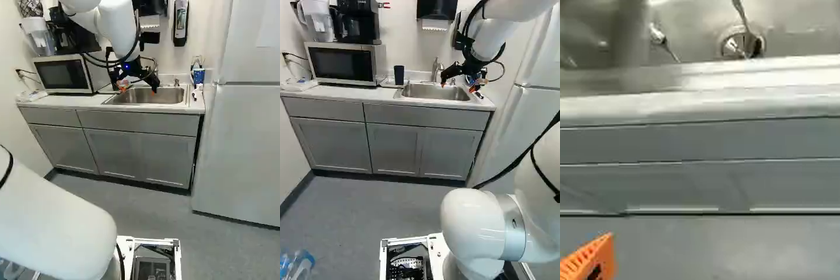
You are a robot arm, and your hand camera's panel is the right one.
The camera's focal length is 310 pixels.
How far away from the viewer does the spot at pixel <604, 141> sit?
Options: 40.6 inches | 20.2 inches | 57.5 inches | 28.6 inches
20.2 inches
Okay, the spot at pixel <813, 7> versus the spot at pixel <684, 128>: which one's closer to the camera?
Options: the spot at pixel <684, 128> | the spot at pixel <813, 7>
the spot at pixel <684, 128>
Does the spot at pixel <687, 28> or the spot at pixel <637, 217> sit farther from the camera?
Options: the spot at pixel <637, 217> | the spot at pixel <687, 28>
the spot at pixel <637, 217>
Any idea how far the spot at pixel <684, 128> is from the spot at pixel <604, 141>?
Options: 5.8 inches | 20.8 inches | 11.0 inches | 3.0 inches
5.8 inches
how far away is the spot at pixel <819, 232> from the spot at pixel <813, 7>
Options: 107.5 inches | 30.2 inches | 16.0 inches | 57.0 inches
30.2 inches
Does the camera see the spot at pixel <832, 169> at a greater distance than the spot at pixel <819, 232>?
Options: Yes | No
No
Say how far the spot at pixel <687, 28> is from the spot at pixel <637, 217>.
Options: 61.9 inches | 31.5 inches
31.5 inches
